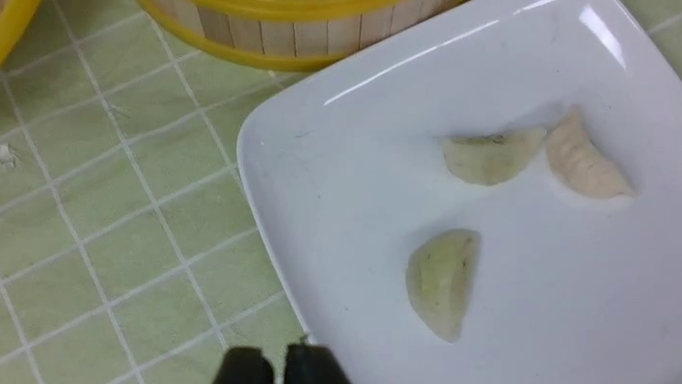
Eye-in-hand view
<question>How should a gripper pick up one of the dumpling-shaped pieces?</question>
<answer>Close gently across its narrow width and lift slowly, so it isn't squashed or torn if it is soft.</answer>
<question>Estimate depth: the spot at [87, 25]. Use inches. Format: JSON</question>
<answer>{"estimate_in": 20.3}</answer>
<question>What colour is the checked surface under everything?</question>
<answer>It is pale green with white lines.</answer>
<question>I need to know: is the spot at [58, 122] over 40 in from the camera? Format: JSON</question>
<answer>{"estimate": false}</answer>
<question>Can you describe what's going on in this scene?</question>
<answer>A white plate with rounded corners sits on a green checked surface, with three dumpling-like pieces on it. Part of a round container with yellow rims and woody-looking sides shows at the top, and another yellow edge is in the top left corner. Dark gripper tips poke in at the bottom.</answer>
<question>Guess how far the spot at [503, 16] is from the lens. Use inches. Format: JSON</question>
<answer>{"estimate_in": 19.8}</answer>
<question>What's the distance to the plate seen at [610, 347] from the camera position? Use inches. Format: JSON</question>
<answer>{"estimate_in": 17.8}</answer>
